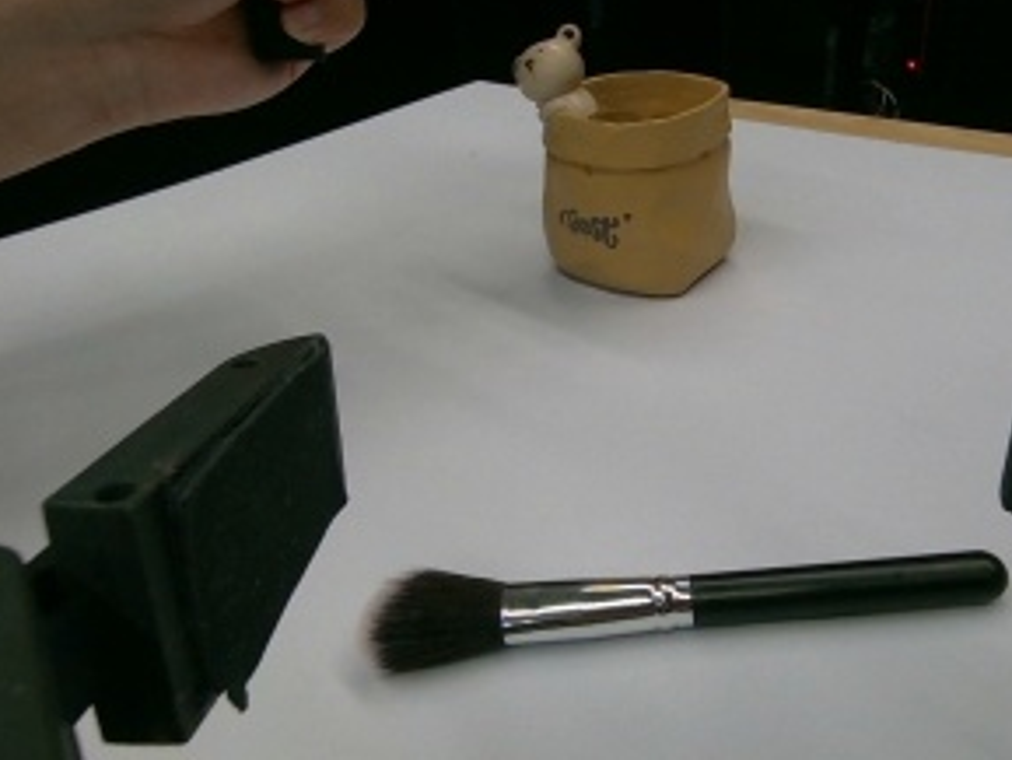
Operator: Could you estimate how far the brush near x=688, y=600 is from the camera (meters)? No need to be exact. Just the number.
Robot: 0.18
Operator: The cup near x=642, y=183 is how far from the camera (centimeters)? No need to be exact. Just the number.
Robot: 30
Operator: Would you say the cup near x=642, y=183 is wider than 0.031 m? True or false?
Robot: True
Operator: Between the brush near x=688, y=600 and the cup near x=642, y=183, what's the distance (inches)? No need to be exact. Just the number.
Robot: 7
